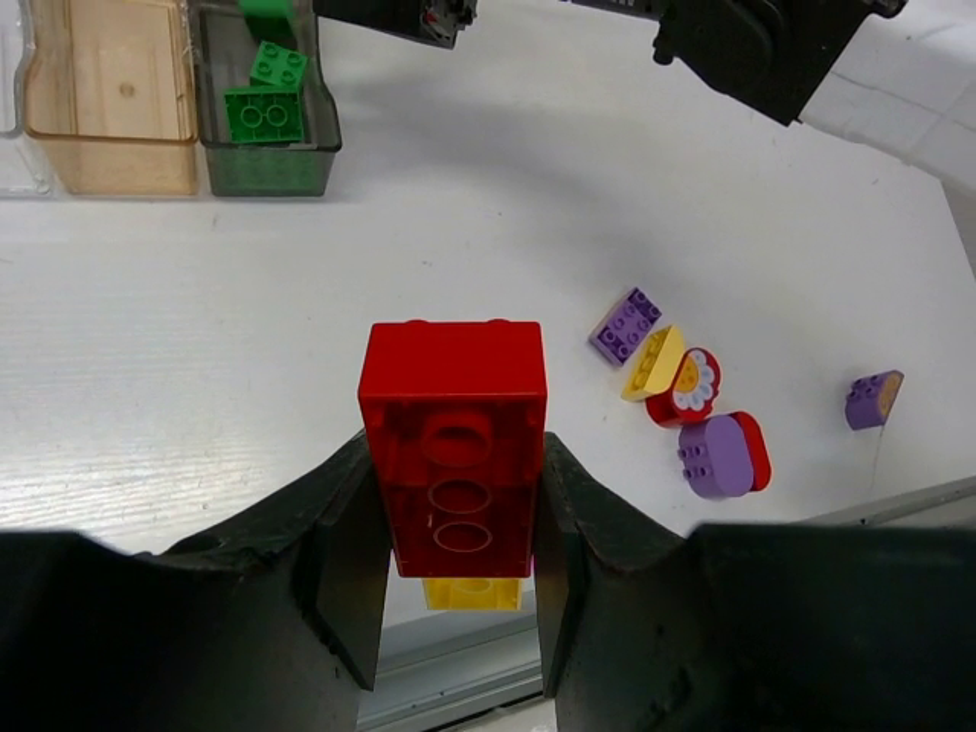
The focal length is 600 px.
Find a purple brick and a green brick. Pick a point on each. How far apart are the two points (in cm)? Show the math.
Purple brick: pixel (632, 319), depth ~ 47.0 cm
Green brick: pixel (263, 113), depth ~ 39.2 cm
Gap in the image plane ~ 29.2 cm
Depth gap = 47.0 - 39.2 = 7.8 cm
Distance = sqrt(gap in the image plane**2 + depth gap**2) = sqrt(29.2**2 + 7.8**2) = 30.2 cm
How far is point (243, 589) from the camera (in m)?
0.055
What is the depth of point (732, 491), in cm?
45.0
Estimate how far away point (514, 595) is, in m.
0.188
